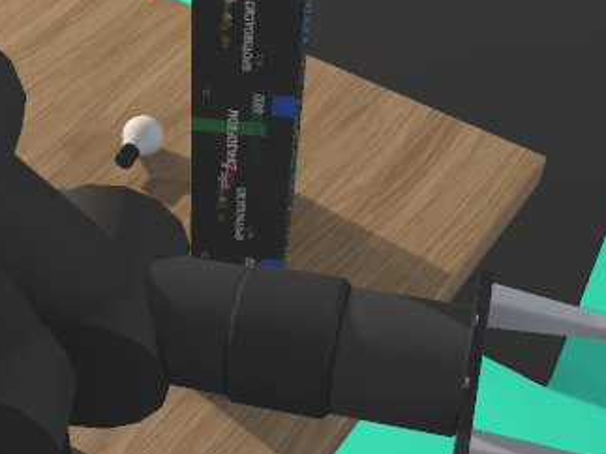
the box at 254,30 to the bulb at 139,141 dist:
33.1 centimeters
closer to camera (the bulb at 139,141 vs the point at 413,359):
The point at 413,359
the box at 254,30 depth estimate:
51.7 centimeters
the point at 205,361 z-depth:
51.2 centimeters
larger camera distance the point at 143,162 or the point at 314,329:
The point at 143,162
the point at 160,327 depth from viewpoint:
51.2 centimeters
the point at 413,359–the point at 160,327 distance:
11.2 centimeters
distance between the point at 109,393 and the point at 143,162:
35.0 centimeters
